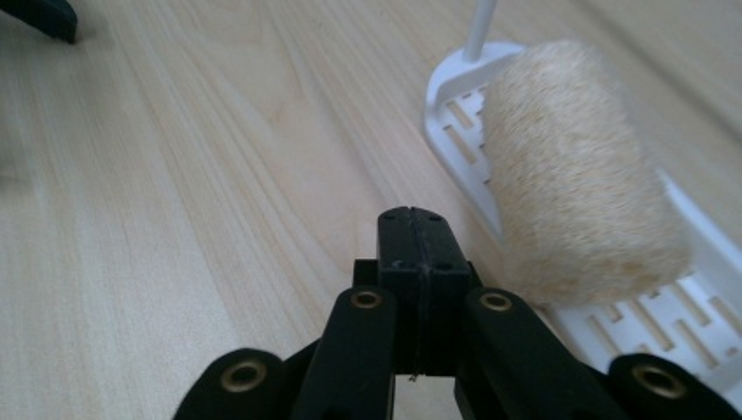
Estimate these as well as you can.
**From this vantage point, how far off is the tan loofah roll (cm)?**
Roughly 10.2 cm.

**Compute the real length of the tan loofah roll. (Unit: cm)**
Roughly 8.6 cm.

